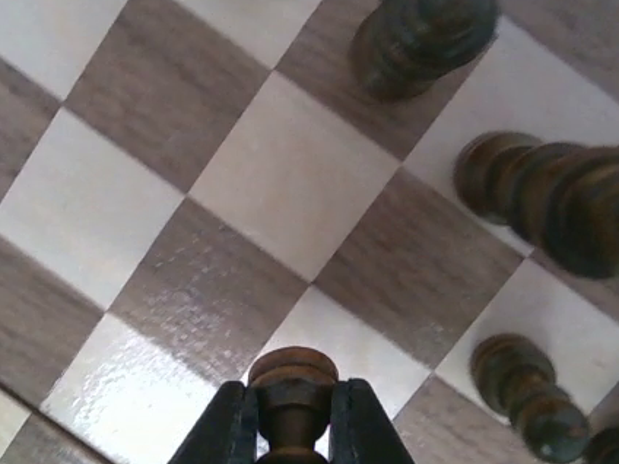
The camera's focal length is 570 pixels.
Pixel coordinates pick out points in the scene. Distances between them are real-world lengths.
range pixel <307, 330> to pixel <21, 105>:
0.073 meters.
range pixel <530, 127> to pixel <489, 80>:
0.012 meters.
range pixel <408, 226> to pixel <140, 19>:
0.065 meters.
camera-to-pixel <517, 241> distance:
0.112 meters.
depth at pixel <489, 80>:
0.107 meters.
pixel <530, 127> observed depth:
0.108 meters.
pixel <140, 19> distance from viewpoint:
0.107 meters.
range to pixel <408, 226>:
0.113 meters.
